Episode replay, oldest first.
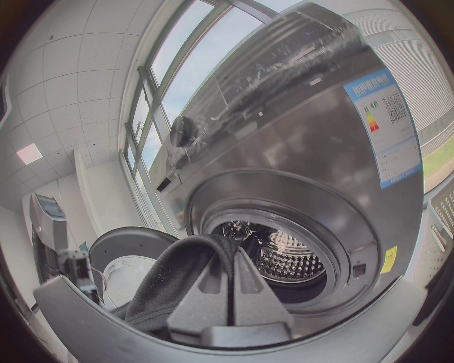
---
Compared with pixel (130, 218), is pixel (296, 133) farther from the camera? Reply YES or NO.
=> NO
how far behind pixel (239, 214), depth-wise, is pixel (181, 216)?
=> That's about 13.2 cm.
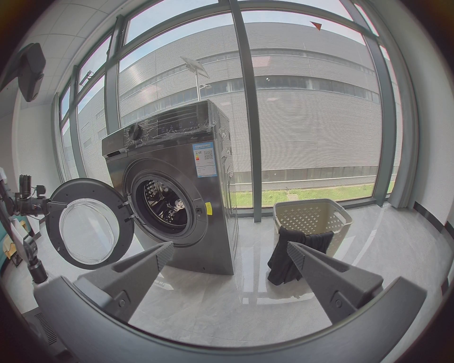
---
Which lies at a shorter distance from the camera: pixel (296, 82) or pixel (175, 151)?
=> It looks like pixel (175, 151) is nearer.
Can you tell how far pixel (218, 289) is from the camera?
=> 52.5 cm from the camera.
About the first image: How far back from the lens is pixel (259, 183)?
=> Around 16.5 cm.
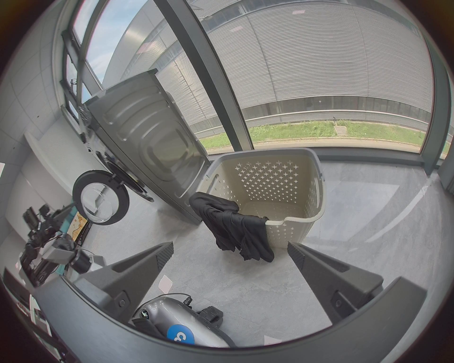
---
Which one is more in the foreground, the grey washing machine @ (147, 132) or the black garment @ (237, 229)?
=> I'd say the black garment.
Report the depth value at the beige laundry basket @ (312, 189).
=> That's 35.5 cm.
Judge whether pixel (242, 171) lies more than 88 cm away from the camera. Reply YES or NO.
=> NO
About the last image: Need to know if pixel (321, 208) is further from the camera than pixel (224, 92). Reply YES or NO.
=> NO
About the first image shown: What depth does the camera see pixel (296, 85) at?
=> It's about 9.2 cm away.
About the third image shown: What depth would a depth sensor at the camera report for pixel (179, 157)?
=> 59.6 cm, roughly.
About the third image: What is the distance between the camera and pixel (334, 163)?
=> Roughly 62.5 cm from the viewpoint.
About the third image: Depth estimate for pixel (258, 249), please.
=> Its depth is about 36.3 cm.
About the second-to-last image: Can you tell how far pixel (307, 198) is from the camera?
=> Its depth is about 104.6 cm.
